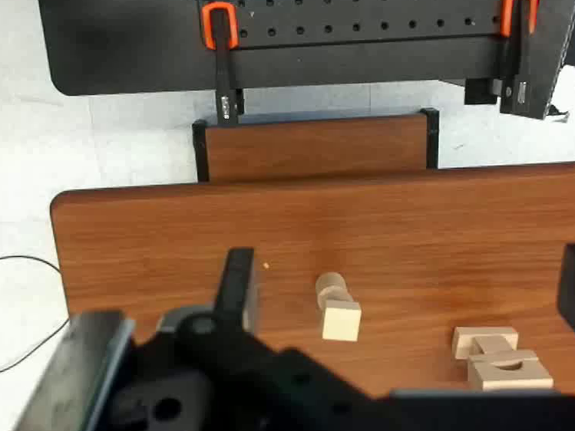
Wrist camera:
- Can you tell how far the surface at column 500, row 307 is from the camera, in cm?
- about 55.8 cm
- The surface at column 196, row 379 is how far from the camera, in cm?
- about 11.0 cm
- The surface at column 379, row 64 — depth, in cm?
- about 51.5 cm
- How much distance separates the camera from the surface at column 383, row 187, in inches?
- about 20.5 in
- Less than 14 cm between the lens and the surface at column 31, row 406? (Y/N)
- Y
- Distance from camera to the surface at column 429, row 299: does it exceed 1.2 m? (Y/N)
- N
